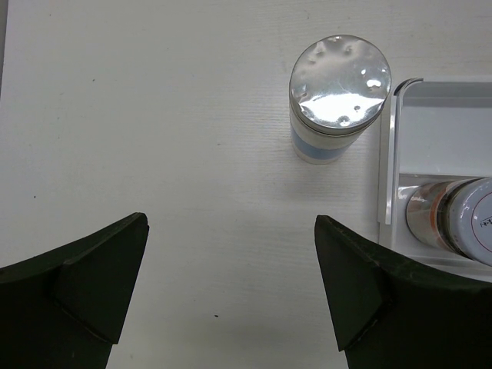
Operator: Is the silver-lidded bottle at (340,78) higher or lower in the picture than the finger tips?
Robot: higher
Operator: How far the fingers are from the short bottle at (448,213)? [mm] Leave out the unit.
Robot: 164
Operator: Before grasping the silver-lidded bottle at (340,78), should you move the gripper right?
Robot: yes
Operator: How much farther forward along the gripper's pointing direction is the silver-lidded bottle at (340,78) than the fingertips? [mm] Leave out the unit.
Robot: 76
